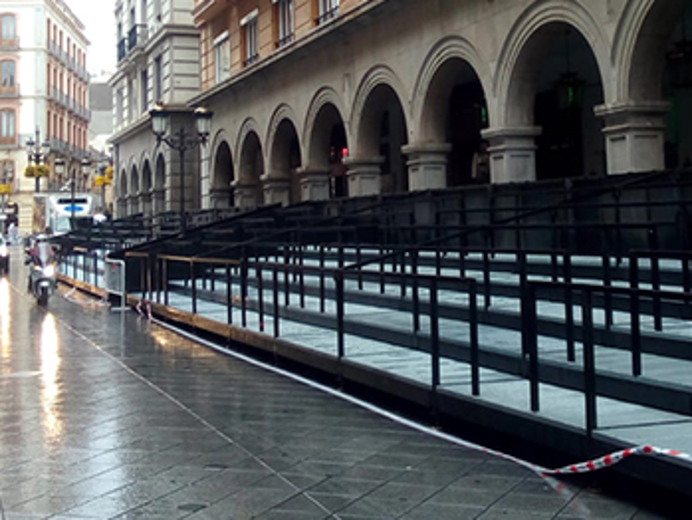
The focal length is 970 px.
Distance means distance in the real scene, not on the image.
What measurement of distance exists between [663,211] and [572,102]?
5.90 metres

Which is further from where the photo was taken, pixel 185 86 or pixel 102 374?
pixel 185 86

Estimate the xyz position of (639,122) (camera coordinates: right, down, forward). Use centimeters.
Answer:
(450, -211, 1452)

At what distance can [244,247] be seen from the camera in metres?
13.8

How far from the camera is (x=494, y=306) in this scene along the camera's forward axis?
862 centimetres

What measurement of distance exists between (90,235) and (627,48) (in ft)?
70.5

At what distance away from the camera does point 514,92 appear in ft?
58.4

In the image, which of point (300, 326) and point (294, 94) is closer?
point (300, 326)

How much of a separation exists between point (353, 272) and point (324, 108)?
17.6m

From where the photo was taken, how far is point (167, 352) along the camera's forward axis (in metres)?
13.2

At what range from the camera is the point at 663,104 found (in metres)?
14.6

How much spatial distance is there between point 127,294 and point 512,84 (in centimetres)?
883

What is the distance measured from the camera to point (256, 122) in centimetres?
3208

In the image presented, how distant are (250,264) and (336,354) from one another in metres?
3.02

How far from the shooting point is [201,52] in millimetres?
41042

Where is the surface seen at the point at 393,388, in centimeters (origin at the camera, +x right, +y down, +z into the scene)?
(42, 112, 861)

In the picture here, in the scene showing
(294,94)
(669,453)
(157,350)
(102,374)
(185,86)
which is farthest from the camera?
(185,86)

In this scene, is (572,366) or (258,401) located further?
(258,401)

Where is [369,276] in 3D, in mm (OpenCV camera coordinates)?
(261, 178, 10495)

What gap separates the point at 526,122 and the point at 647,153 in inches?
143

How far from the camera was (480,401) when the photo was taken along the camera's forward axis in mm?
7315

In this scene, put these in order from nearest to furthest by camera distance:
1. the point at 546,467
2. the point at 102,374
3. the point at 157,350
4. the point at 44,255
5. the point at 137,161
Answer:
the point at 546,467
the point at 102,374
the point at 157,350
the point at 44,255
the point at 137,161

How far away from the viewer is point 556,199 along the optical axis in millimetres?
15571
